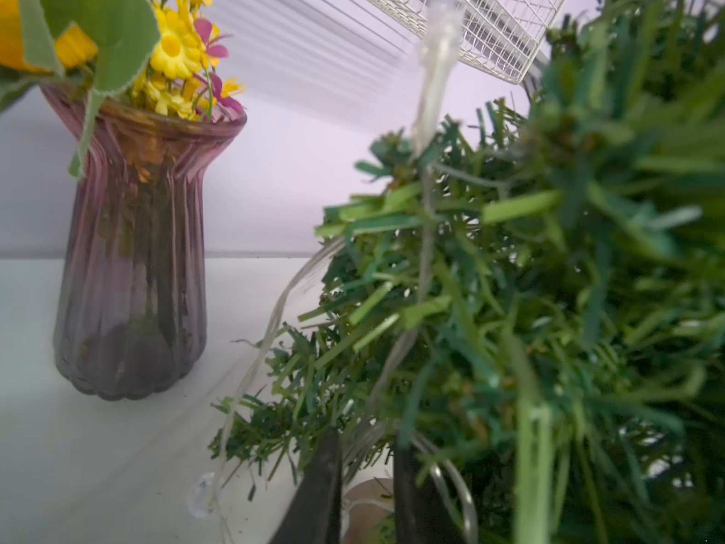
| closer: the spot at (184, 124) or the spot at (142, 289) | spot at (184, 124) |
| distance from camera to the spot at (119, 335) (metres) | 0.221 |
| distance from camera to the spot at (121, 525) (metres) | 0.200 |
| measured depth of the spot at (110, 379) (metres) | 0.237 |
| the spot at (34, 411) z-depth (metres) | 0.224 |
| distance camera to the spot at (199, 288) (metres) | 0.249 |
